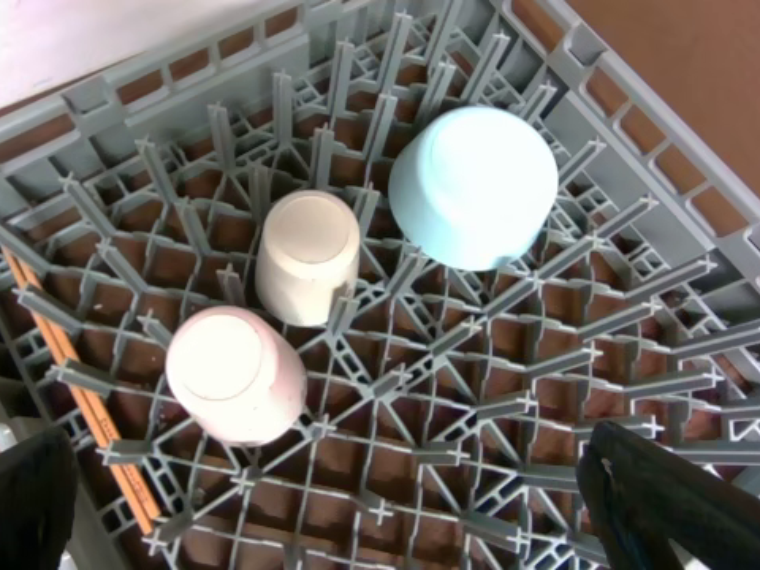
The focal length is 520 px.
If every pixel's y were replaced by height minus y, which side would the white cup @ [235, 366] land on, right or left?

left

Which thirds line would the white cup have to cross the centre of the frame to reach: left or right?

right

